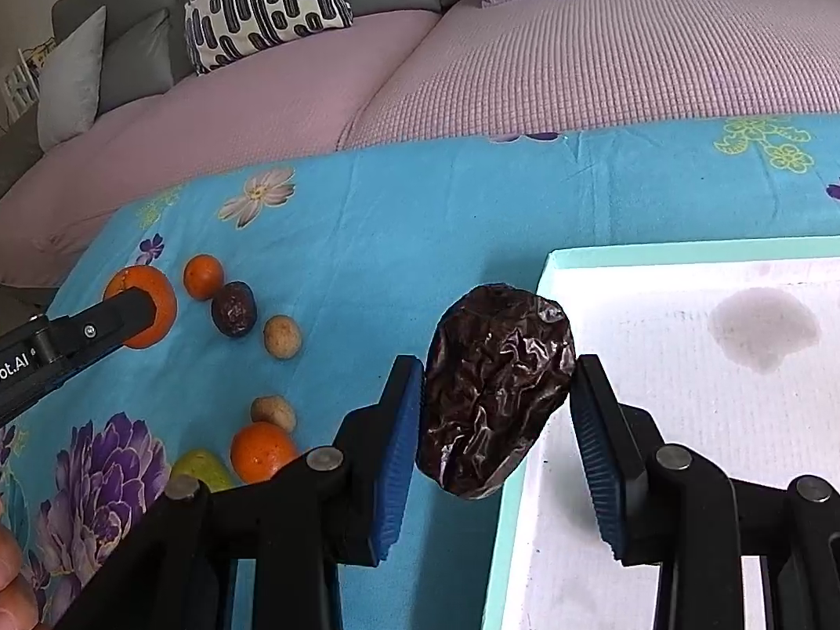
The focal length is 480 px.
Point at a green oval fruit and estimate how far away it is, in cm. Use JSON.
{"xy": [200, 465], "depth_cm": 19.4}
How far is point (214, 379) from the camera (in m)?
0.27
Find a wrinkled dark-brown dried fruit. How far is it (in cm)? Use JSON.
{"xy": [501, 351], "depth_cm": 11.0}
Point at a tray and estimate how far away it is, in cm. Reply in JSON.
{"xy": [831, 358], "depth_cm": 18.7}
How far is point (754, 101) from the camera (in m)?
0.36
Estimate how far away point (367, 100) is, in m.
0.60
